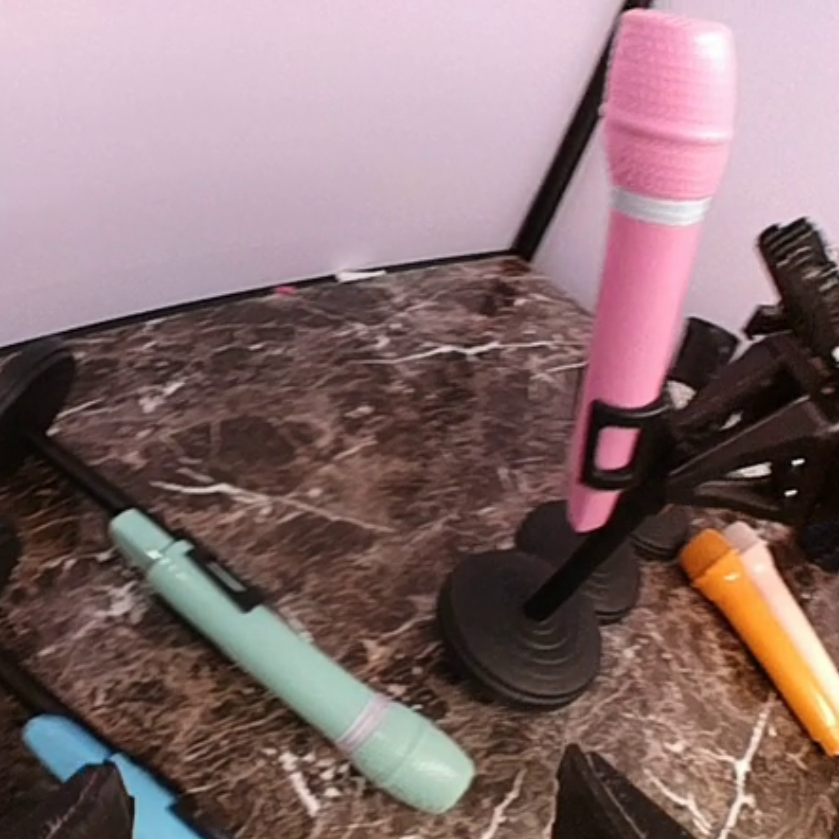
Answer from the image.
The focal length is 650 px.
Please estimate the fingertips' distance from the pink mic. Use a full sentence. The gap between the jaw tips and the pink mic is about 198 mm.
lateral delta fingertips to the teal microphone seen at 394,745
Use a full sentence. I need to move sideways to line up with the teal microphone seen at 394,745, and the move is 31 mm right.
How much does the wrist need to advance for the fingertips to be even with the teal microphone seen at 394,745? Use a full sentence. Looking down the gripper's axis, the fingertips are behind the teal microphone seen at 394,745 by 155 mm.
